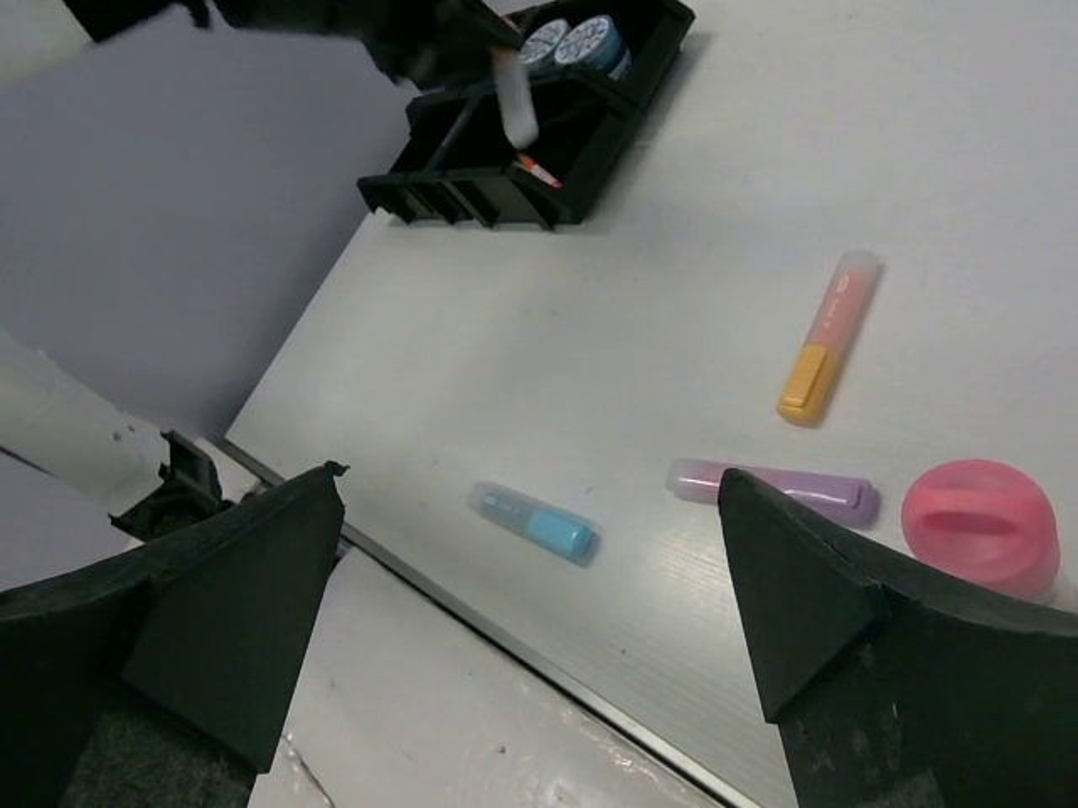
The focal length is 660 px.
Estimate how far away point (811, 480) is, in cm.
35.9
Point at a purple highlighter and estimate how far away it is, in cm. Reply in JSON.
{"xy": [848, 500], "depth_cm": 33.8}
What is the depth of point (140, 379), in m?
0.78
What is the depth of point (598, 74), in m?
0.58
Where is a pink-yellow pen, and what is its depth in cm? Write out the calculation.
Position in the image: (829, 340)
Endpoints: (811, 329), (849, 345)
Span in pixels = sqrt((849 - 811)^2 + (345 - 329)^2) = 41 px
True span ≈ 2.4 cm
Depth = focal length * true span / span in pixels = 660 * 2.4 / 41 = 38.6 cm
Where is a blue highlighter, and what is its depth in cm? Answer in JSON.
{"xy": [551, 529], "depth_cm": 43.5}
